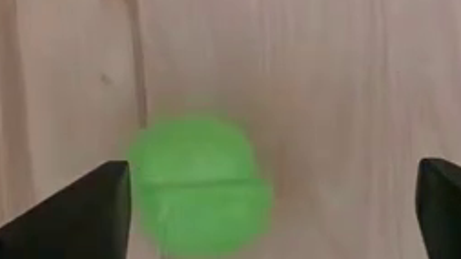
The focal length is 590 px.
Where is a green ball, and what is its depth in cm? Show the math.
Position in the image: (197, 185)
Edges: (167, 121), (228, 251)
Span in pixels = √((228 − 167)² + (251 − 121)²) = 144 px
Actual span ≈ 4.8 cm
Depth = focal length × actual span / span in pixels = 590 × 4.8 / 144 = 19.7 cm
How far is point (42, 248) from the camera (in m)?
0.070
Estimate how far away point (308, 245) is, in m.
0.230
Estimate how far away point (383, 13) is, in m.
0.224
